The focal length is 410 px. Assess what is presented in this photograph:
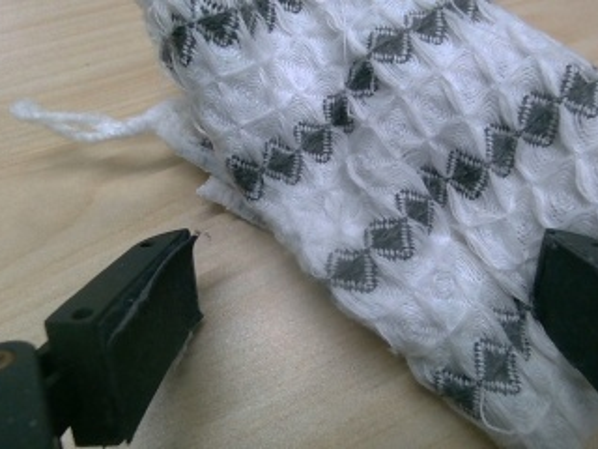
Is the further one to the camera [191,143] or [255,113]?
[191,143]

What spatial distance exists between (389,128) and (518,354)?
6.0cm

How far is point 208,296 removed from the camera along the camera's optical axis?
0.111 meters

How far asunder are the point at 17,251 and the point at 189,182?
0.049 metres

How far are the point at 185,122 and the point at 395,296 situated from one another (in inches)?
3.21

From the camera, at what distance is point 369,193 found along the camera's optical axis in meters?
0.102

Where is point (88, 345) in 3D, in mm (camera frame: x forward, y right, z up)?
(61, -31, -18)

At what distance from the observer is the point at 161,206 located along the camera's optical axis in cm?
12.0

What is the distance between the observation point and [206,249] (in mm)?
115

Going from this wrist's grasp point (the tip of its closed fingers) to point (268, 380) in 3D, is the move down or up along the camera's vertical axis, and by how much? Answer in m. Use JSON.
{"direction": "down", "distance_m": 0.031}

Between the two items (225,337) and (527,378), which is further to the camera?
(225,337)

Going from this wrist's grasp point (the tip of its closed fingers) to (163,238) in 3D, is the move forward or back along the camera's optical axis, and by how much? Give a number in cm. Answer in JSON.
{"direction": "back", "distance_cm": 2.6}

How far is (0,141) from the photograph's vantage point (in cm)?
13.1

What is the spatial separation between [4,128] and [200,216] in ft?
0.238

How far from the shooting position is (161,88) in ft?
0.469

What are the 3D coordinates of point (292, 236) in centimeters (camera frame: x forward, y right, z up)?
(10.5, -0.1, -0.3)

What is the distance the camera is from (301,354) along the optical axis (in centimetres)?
10.4

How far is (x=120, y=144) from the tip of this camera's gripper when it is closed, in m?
0.082

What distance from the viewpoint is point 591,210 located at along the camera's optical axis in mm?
88

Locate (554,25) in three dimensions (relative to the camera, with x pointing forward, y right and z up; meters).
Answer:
(0.164, 0.108, 0.084)

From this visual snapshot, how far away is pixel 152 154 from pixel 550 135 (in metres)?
0.112

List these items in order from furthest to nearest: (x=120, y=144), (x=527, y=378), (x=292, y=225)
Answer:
1. (x=120, y=144)
2. (x=292, y=225)
3. (x=527, y=378)

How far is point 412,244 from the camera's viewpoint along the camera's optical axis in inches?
3.87

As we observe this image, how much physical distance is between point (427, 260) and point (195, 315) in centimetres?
5.9

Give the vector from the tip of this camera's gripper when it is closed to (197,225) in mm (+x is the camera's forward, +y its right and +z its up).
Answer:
(5, -46, 7)

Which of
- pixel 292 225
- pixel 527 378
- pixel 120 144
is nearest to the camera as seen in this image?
pixel 527 378

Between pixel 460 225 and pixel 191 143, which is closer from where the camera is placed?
pixel 460 225
